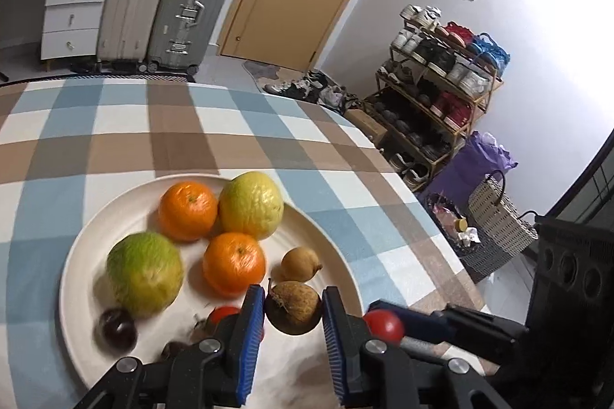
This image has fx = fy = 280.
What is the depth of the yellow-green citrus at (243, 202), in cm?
19.9
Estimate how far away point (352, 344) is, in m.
0.083
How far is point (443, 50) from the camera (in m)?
1.114
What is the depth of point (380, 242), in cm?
29.7
